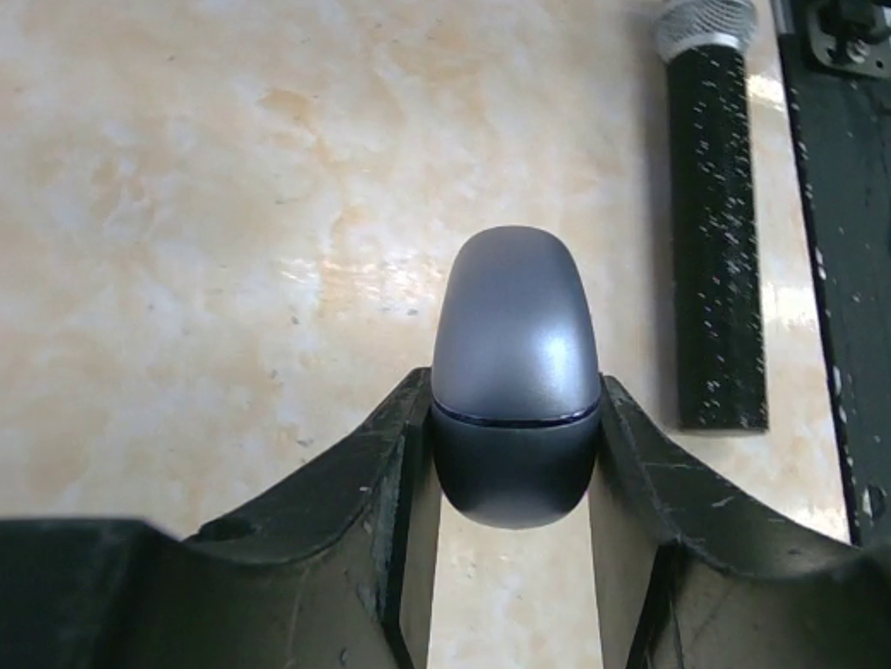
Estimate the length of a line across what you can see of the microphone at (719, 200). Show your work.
Actual span ≈ 3.8 cm
Edge pixels: (671, 202), (753, 200)
Span in the image = √((753 - 671)² + (202 - 200)²) = 82 px
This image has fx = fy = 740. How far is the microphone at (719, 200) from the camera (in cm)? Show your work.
Distance = focal length × actual span / span in the image = 740 × 3.8 / 82 = 34.3 cm
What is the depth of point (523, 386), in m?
0.109
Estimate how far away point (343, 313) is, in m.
0.294
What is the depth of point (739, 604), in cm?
5.0
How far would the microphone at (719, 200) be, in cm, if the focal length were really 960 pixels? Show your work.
Distance = focal length × actual span / span in the image = 960 × 3.8 / 82 = 44.5 cm
